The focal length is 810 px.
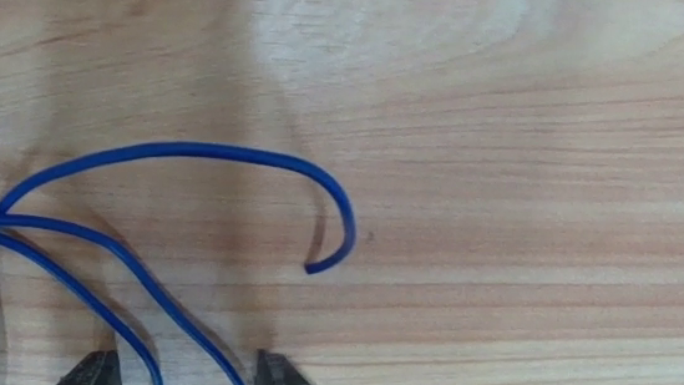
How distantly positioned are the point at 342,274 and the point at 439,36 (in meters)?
0.045

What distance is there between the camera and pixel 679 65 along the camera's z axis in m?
0.148

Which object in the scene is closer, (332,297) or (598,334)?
(332,297)

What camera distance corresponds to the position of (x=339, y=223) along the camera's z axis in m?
0.144

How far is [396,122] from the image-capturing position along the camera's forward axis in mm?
138

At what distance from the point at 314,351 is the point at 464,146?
0.156 ft

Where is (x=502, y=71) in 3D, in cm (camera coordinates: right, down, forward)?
(2.5, -1.9, 13.9)

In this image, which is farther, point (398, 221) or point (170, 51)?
point (398, 221)

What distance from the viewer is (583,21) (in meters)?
0.139

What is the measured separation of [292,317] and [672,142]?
0.073 metres

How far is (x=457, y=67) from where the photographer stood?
0.448 feet

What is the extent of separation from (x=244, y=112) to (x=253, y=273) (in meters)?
0.031

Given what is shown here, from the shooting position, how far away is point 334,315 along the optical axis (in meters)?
0.153

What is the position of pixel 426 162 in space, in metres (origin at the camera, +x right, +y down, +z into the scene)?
(0.014, -0.005, 0.143)

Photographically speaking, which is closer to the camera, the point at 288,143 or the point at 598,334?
the point at 288,143

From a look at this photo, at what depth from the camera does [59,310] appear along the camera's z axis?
0.135 m

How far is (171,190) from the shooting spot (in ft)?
0.430
